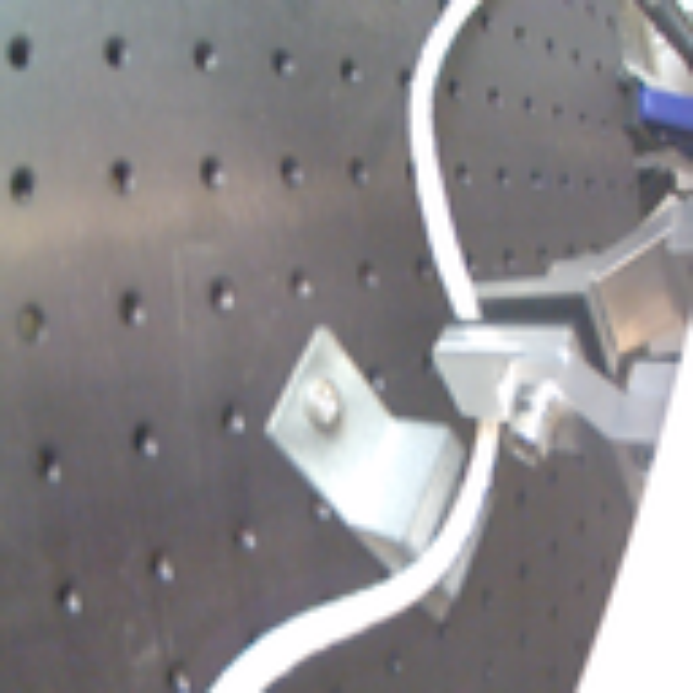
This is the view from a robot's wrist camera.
Input: For this image, determine the depth of the surface at (425, 240).
Output: 7.6 inches
Input: closest to cam between the surface at (316, 349) and the surface at (170, 311)?
Output: the surface at (170, 311)
Input: If you measured straight from the surface at (425, 240) to the metal bracket seen at (365, 457) with a ruler, what would you get?
Output: 2.4 inches
Input: What's the camera depth reading for the surface at (387, 240)?
Output: 7.2 inches
Input: Is the distance from the camera to the metal bracket seen at (365, 457) smaller than the distance from the camera to the surface at (592, 560)? True or false?
Output: true
Input: Give me the range from the camera to the surface at (8, 121).
Output: 4.6 inches
Input: Camera distance of the surface at (170, 576)?
Output: 5.6 inches
